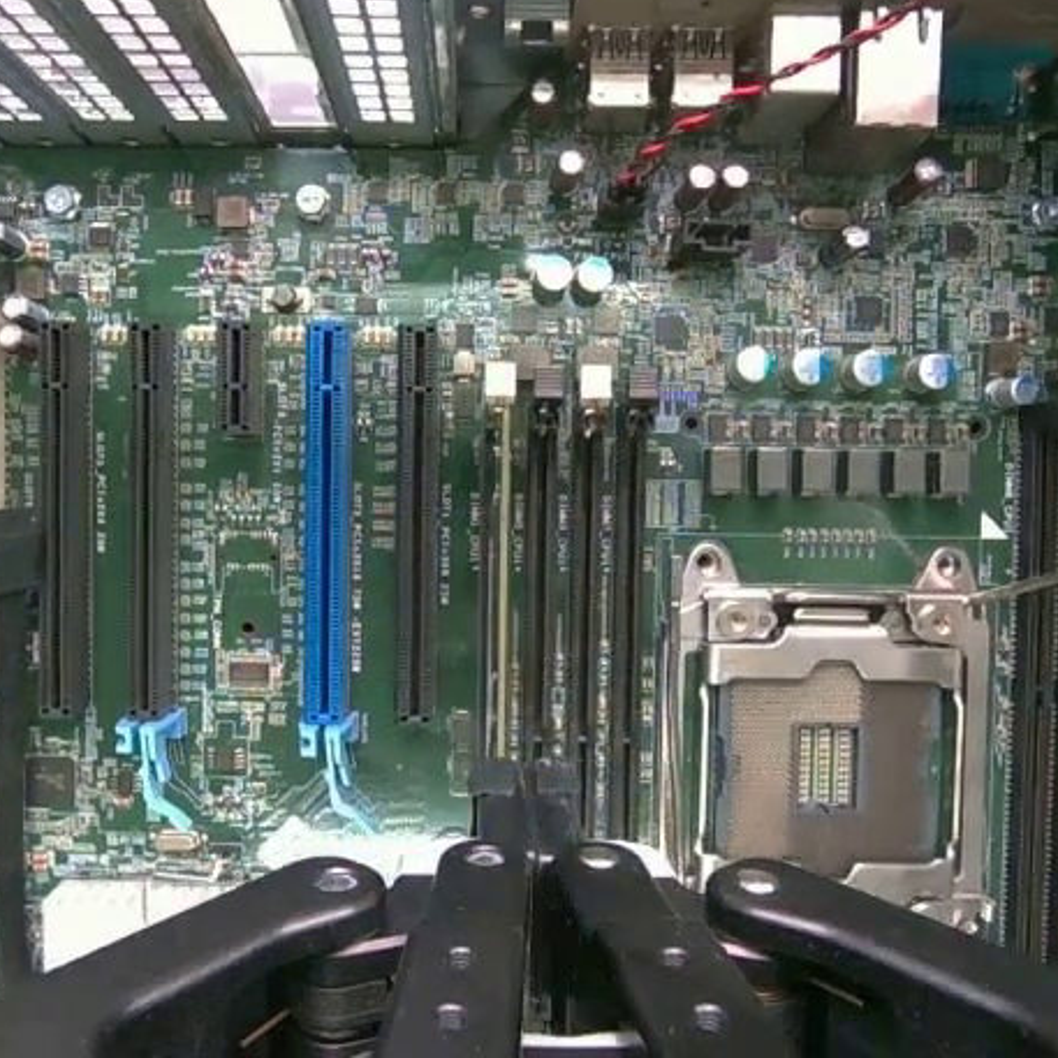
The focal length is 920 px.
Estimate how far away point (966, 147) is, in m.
0.209
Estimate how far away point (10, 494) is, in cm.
21.2
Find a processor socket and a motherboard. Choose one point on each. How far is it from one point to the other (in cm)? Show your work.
Processor socket: pixel (834, 758), depth ~ 21.1 cm
Motherboard: pixel (424, 466), depth ~ 20.7 cm
Offset across the image ~ 11.7 cm
Depth offset = 21.1 - 20.7 = 0.4 cm
Straight-line distance = sqrt(offset across the image**2 + depth offset**2) = sqrt(11.7**2 + 0.4**2) = 11.7 cm
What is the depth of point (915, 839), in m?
0.210
